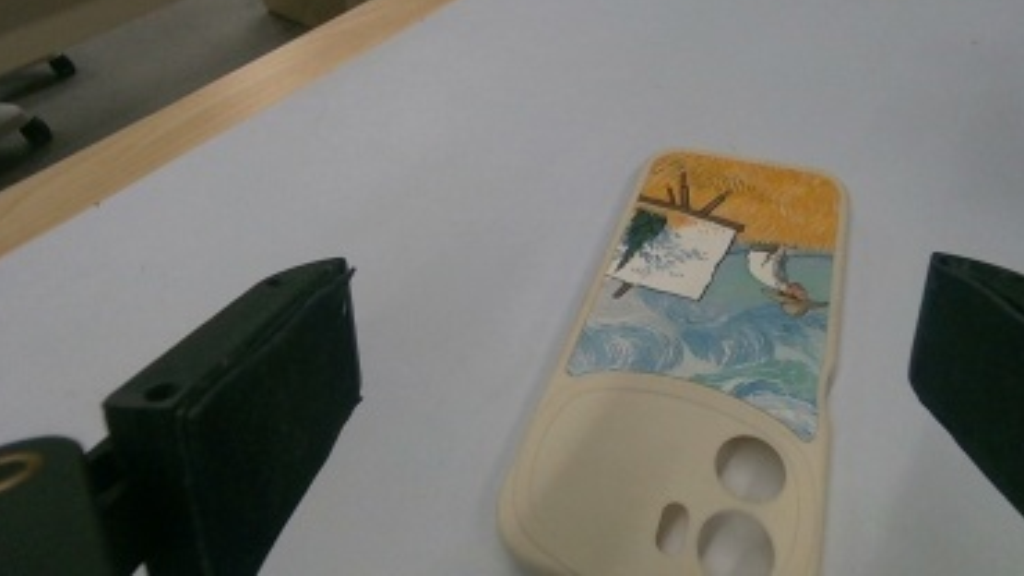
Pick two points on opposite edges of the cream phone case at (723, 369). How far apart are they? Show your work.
Actual size: about 7.9 cm
Edge pixels: (559, 358), (827, 377)
Size in the image = sqrt((827 - 559)^2 + (377 - 358)^2) = 269 px
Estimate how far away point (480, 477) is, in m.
0.175
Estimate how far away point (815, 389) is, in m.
0.172
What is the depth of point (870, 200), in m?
0.237
